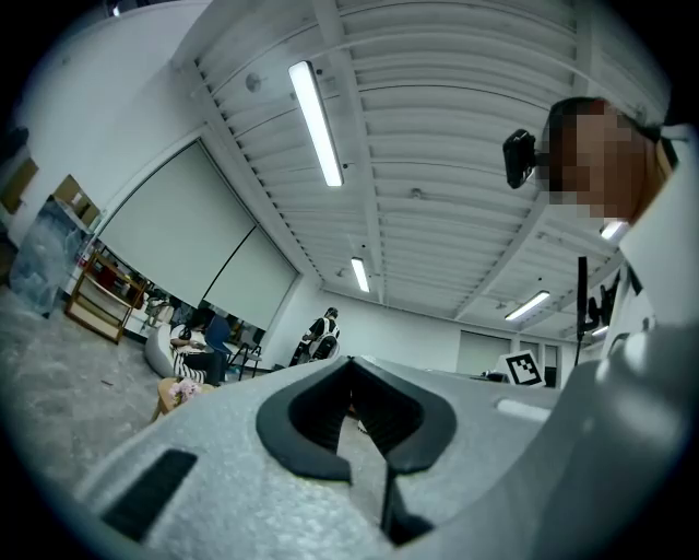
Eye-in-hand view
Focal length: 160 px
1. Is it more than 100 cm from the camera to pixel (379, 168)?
yes
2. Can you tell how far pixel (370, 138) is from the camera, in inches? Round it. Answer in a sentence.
The camera sees pixel (370, 138) at a depth of 54 in.
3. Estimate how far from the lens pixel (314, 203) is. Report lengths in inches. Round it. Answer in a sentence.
The distance from the camera to pixel (314, 203) is 97 in.
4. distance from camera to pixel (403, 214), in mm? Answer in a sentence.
Relative to the camera, pixel (403, 214) sits at a depth of 2018 mm.
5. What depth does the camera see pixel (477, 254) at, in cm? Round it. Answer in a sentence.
The camera is separated from pixel (477, 254) by 207 cm.
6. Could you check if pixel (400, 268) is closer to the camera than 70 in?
no
